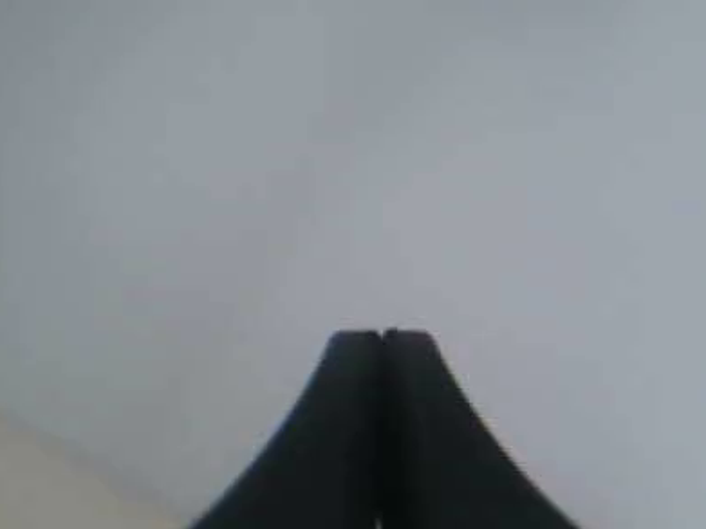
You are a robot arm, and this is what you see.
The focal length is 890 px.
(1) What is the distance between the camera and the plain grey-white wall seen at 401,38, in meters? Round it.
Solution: 0.58
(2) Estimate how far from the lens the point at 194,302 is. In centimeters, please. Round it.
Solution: 64
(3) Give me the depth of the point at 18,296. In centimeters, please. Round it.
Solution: 65
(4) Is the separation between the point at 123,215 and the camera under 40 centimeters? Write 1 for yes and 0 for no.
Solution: 0
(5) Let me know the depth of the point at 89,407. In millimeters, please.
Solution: 663
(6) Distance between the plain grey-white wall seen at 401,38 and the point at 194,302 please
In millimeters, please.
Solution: 234
